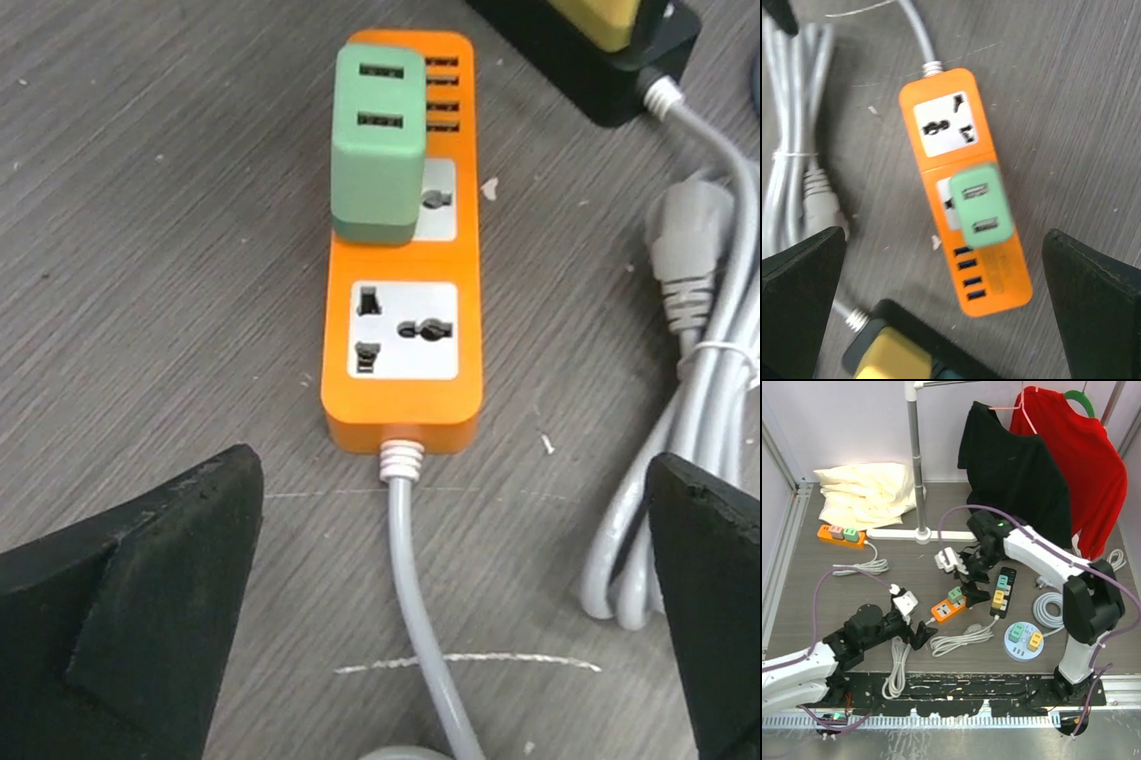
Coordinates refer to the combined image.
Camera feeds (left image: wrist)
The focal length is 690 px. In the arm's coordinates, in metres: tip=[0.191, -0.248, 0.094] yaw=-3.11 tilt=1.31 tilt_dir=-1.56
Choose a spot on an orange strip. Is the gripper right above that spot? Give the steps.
Orange strip: at (402, 409)
Where the gripper would land: (444, 542)
Error right in the image ≈ -0.013 m
Error up in the image ≈ 0.032 m
Image right, in the arm's axes = (cos(yaw), sin(yaw)) = (cos(-3.11), sin(-3.11)) = (-1.000, -0.032)
Image up, in the arm's axes = (-sin(yaw), cos(yaw)) = (0.032, -1.000)
Move = error right · image right + error up · image up = -0.013 · (-1.000, -0.032) + 0.032 · (0.032, -1.000) = (0.014, -0.032) m
Goal = tip + move = (0.191, -0.248) + (0.014, -0.032) = (0.205, -0.280) m
Length of the move = √(0.014² + (-0.032)²) = 0.035 m
Lined up (within 0.02 m)? 0.035 ≥ 0.02, so no
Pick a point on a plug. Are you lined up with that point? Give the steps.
Plug: at (376, 151)
Where the gripper would land: (444, 542)
Error right in the image ≈ -0.020 m
Error up in the image ≈ 0.086 m
Image right, in the arm's axes = (cos(yaw), sin(yaw)) = (cos(-3.11), sin(-3.11)) = (-1.000, -0.032)
Image up, in the arm's axes = (-sin(yaw), cos(yaw)) = (0.032, -1.000)
Move = error right · image right + error up · image up = -0.020 · (-1.000, -0.032) + 0.086 · (0.032, -1.000) = (0.023, -0.085) m
Goal = tip + move = (0.191, -0.248) + (0.023, -0.085) = (0.214, -0.333) m
Length of the move = √(0.023² + (-0.085)²) = 0.088 m
Lined up (within 0.02 m)? 0.088 ≥ 0.02, so no
